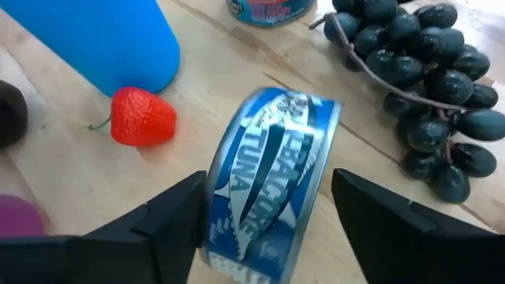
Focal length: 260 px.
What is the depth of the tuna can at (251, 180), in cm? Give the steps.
Actual size: about 3.3 cm
Edges: (210, 167), (314, 200)
Size in the image = sqrt((314 - 210)^2 + (200 - 167)^2) = 109 px
Distance = focal length * actual size / size in the image = 260 * 3.3 / 109 = 7.9 cm
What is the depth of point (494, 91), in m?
0.14
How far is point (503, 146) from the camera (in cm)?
14.9
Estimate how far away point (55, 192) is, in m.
0.18
